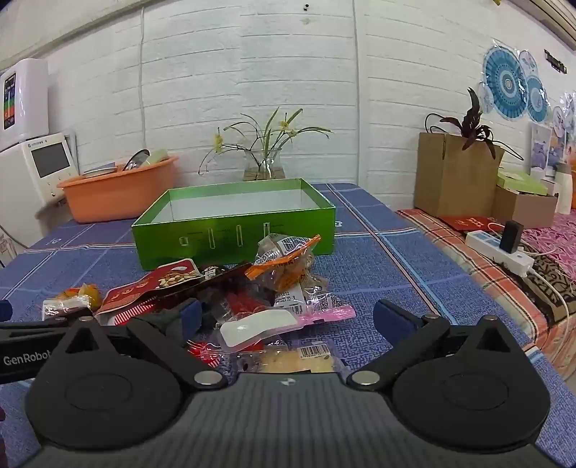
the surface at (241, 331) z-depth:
16.6 centimeters.
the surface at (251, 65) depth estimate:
65.6 centimeters.
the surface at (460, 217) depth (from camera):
70.1 centimeters.
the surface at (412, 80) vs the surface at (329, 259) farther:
The surface at (412, 80).
